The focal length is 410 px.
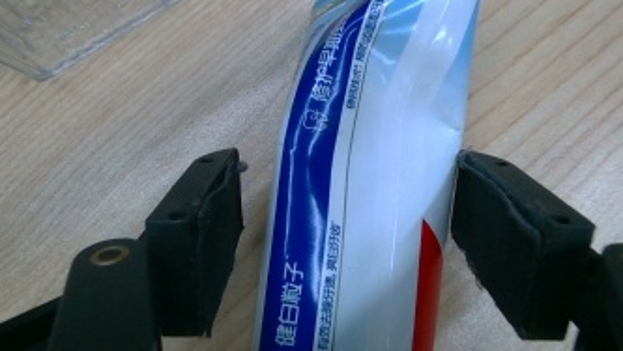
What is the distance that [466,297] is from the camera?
11.4 centimetres

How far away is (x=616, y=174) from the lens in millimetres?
118

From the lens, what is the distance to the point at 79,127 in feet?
0.40

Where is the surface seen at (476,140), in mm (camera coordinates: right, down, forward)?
(49, -10, 120)

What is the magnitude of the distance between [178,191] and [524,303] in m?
0.07

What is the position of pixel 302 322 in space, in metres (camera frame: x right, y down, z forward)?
(-0.002, 0.027, 0.076)

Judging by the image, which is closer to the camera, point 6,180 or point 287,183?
point 287,183

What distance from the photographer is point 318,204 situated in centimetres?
8.0

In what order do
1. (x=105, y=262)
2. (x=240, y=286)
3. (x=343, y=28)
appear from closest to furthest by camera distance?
(x=105, y=262)
(x=343, y=28)
(x=240, y=286)

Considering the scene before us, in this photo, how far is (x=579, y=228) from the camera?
0.07 metres

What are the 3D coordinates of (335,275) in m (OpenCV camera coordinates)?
(0.005, 0.019, 0.079)

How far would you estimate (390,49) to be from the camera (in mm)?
88

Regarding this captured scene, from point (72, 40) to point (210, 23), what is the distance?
0.133 feet

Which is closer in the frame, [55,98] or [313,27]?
[313,27]

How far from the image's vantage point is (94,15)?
112 millimetres

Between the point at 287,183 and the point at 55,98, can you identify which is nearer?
the point at 287,183

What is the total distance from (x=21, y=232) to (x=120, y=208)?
0.03 m

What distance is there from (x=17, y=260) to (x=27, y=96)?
5.0cm

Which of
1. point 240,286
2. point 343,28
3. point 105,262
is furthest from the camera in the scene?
point 240,286

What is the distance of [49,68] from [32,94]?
1.0cm

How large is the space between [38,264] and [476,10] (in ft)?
0.44

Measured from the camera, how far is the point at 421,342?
0.09m

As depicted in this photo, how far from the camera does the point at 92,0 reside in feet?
0.35
